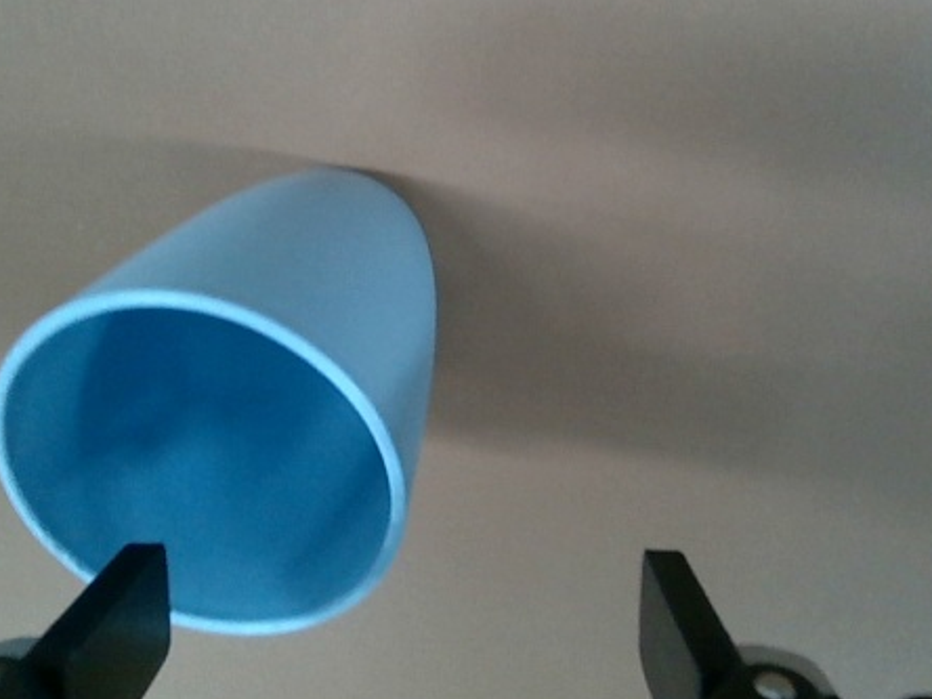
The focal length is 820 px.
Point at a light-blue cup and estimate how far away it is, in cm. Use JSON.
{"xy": [219, 404], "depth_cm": 21.2}
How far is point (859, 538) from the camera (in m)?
0.26
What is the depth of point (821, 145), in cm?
21.1
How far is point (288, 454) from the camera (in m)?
0.21
